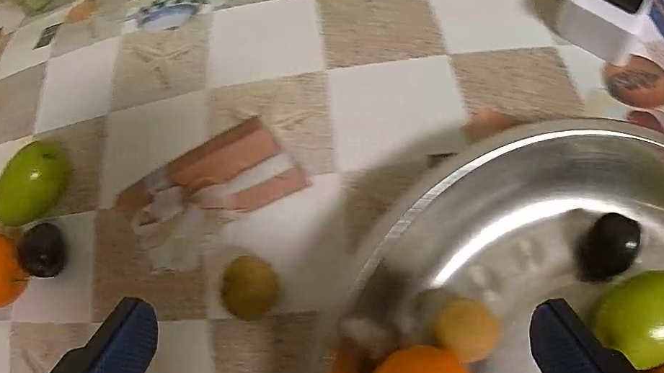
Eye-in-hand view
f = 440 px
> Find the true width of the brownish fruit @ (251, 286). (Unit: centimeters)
~2.5 cm
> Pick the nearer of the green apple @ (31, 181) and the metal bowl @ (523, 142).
The metal bowl
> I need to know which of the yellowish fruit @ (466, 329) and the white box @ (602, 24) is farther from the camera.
The white box
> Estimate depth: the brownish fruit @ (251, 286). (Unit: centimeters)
~16.6 cm
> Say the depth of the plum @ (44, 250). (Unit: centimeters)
~18.5 cm
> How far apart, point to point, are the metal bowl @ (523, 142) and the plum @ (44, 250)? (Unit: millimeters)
~229 mm
